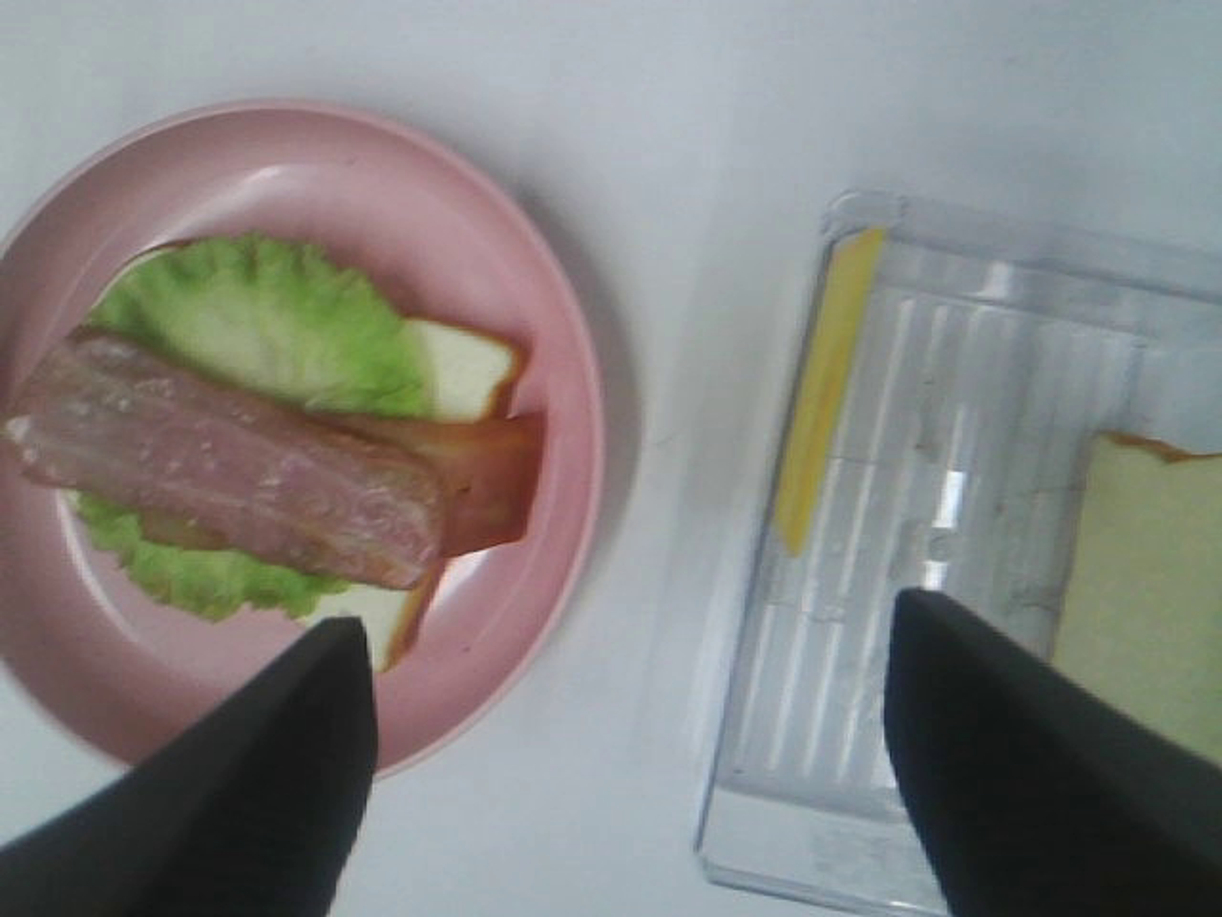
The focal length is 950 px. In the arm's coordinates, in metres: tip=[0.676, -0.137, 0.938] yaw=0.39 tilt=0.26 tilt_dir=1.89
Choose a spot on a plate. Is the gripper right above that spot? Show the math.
Plate: pixel (125, 667)
Where the gripper would land: (587, 465)
Gap right in the picture ≈ -0.148 m
Gap up in the picture ≈ -0.070 m
Picture right, in the arm's axes = (cos(yaw), sin(yaw)) = (cos(0.39), sin(0.39)) = (0.925, 0.380)
Picture up, in the arm's axes = (-sin(yaw), cos(yaw)) = (-0.380, 0.925)
Move = gap right × picture right + gap up × picture up = -0.148 × (0.925, 0.380) + (-0.070) × (-0.380, 0.925) = (-0.110, -0.121) m
Goal = tip + move = (0.676, -0.137) + (-0.110, -0.121) = (0.566, -0.258) m
Distance to move = √((-0.110)² + (-0.121)²) = 0.164 m
Lined up (within 0.02 m)? 0.164 ≥ 0.02, so no
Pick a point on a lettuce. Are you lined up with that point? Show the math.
Lettuce: pixel (252, 310)
Where the gripper would land: (587, 465)
Gap right in the picture ≈ -0.102 m
Gap up in the picture ≈ 0.045 m
Picture right, in the arm's axes = (cos(yaw), sin(yaw)) = (cos(0.39), sin(0.39)) = (0.925, 0.380)
Picture up, in the arm's axes = (-sin(yaw), cos(yaw)) = (-0.380, 0.925)
Move = gap right × picture right + gap up × picture up = -0.102 × (0.925, 0.380) + 0.045 × (-0.380, 0.925) = (-0.111, 0.003) m
Goal = tip + move = (0.676, -0.137) + (-0.111, 0.003) = (0.565, -0.134) m
Distance to move = √((-0.111)² + 0.003²) = 0.111 m
Lined up (within 0.02 m)? 0.111 ≥ 0.02, so no
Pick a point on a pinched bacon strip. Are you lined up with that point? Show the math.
Pinched bacon strip: pixel (111, 421)
Where the gripper would land: (587, 465)
Gap right in the picture ≈ -0.143 m
Gap up in the picture ≈ 0.011 m
Picture right, in the arm's axes = (cos(yaw), sin(yaw)) = (cos(0.39), sin(0.39)) = (0.925, 0.380)
Picture up, in the arm's axes = (-sin(yaw), cos(yaw)) = (-0.380, 0.925)
Move = gap right × picture right + gap up × picture up = -0.143 × (0.925, 0.380) + 0.011 × (-0.380, 0.925) = (-0.136, -0.044) m
Goal = tip + move = (0.676, -0.137) + (-0.136, -0.044) = (0.540, -0.181) m
Distance to move = √((-0.136)² + (-0.044)²) = 0.143 m
Lined up (within 0.02 m)? 0.143 ≥ 0.02, so no
